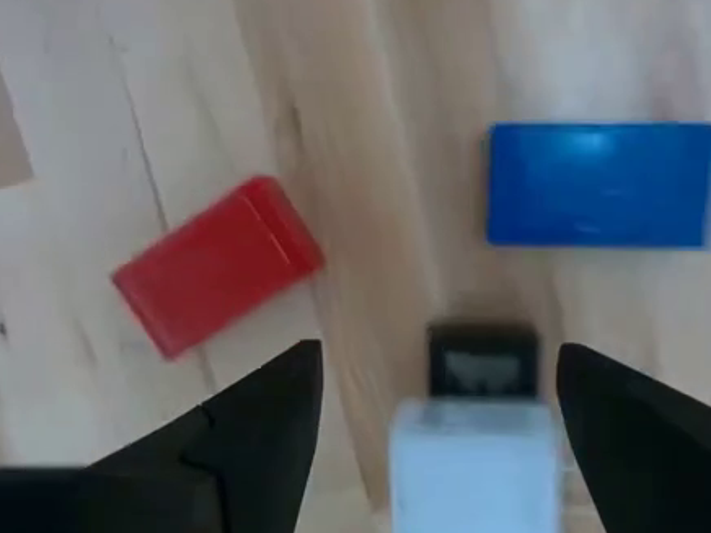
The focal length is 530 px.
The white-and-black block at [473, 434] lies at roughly 14 centimeters from the camera.
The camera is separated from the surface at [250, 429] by 7 centimeters.
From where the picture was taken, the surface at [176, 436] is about 7 centimeters away.
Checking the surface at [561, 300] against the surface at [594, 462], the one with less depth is the surface at [594, 462].
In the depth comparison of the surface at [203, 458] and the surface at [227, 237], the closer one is the surface at [203, 458].
